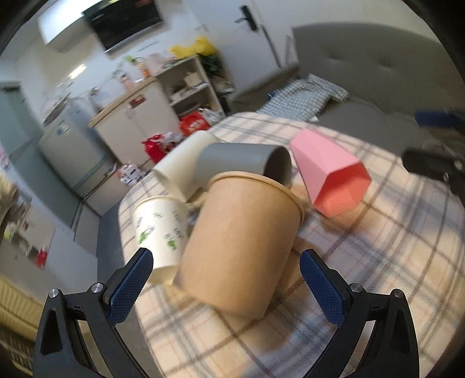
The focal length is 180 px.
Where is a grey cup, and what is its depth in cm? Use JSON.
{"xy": [244, 158], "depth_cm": 17.2}
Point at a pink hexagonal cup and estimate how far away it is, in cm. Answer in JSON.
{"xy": [336, 180], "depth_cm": 13.4}
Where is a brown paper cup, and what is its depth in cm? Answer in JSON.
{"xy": [239, 244], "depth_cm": 10.4}
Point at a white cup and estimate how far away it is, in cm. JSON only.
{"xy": [160, 218], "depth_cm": 17.4}
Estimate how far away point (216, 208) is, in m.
0.119
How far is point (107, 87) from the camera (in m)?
1.348
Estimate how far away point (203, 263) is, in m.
0.102
